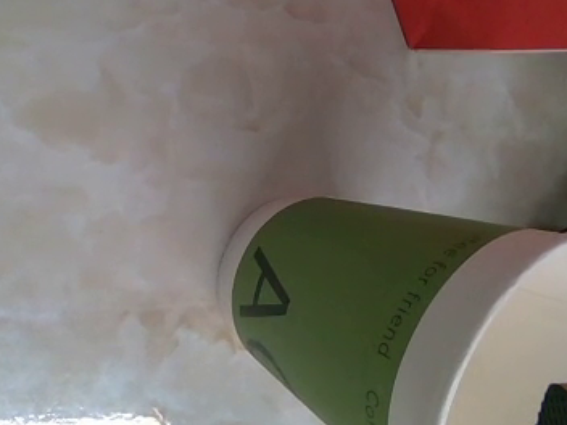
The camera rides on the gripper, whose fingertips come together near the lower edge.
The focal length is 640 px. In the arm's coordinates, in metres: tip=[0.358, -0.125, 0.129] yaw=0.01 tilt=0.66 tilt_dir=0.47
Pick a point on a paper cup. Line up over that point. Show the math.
Paper cup: pixel (422, 330)
Where the gripper would land: (2, 237)
Offset right in the picture ≈ 0.066 m
Offset up in the picture ≈ -0.010 m
Picture right, in the arm's axes = (cos(yaw), sin(yaw)) = (cos(0.01), sin(0.01)) = (1.000, 0.010)
Picture up, in the arm's axes = (-sin(yaw), cos(yaw)) = (-0.010, 1.000)
Move = offset right × picture right + offset up × picture up = 0.066 × (1.000, 0.010) + (-0.010) × (-0.010, 1.000) = (0.066, -0.009) m
Goal = tip + move = (0.358, -0.125) + (0.066, -0.009) = (0.424, -0.134) m
Distance to move = √(0.066² + (-0.009)²) = 0.067 m
Lined up already (within 0.02 m)? 0.067 ≥ 0.02, so no
